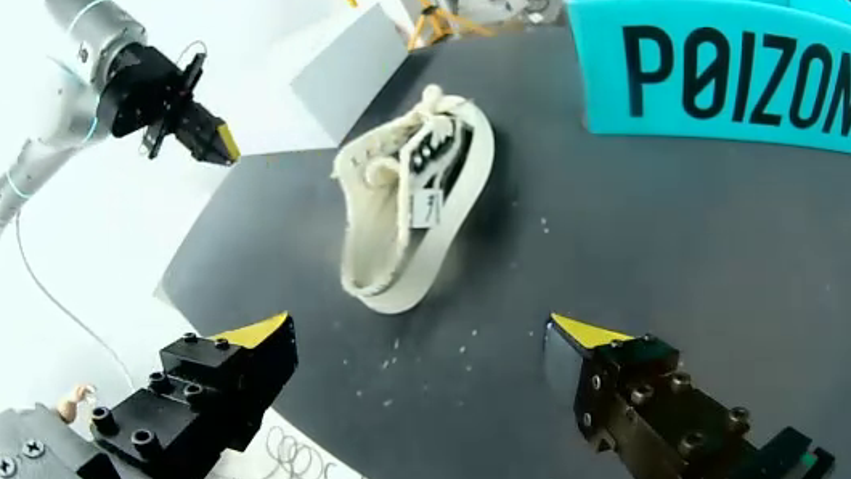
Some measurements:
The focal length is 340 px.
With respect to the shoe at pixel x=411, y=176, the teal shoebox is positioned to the right in the frame.
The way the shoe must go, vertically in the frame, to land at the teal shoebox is up.
